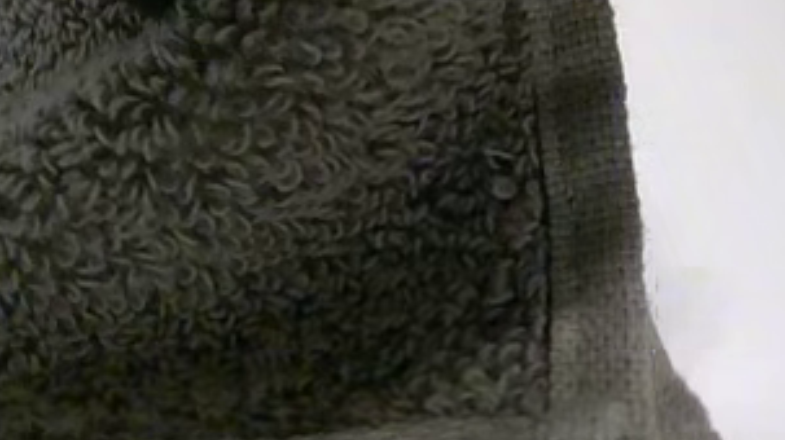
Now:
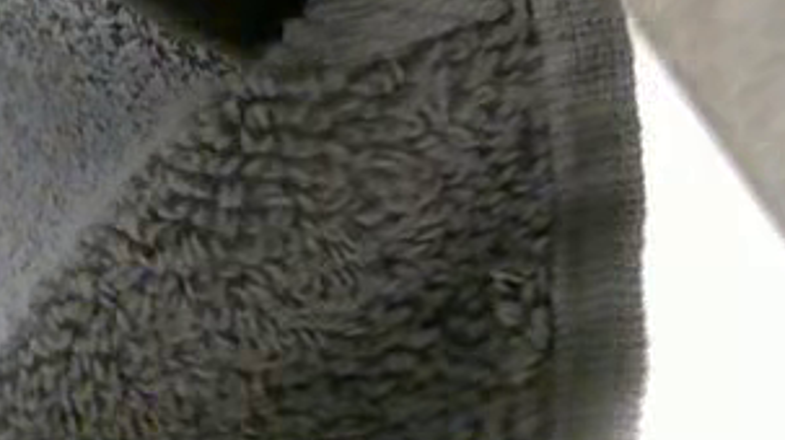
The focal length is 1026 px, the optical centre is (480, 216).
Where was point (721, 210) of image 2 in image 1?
out of view
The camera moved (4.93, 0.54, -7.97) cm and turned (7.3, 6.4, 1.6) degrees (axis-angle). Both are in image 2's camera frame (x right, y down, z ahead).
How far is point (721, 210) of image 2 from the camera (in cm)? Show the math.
Match in image 1: out of view, so can't triangulate
Estimated depth ≈ 71.1 cm
